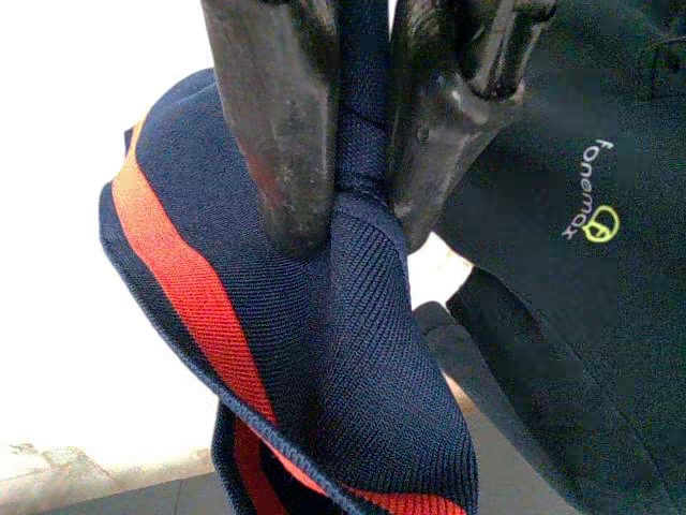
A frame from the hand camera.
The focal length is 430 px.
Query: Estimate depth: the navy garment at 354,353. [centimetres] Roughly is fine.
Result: 8 centimetres
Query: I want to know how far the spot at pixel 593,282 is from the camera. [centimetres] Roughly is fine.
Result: 26 centimetres
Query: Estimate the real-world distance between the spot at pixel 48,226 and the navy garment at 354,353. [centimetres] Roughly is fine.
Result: 92 centimetres
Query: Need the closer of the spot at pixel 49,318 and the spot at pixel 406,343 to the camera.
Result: The spot at pixel 406,343
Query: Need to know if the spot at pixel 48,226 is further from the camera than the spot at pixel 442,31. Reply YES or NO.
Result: YES
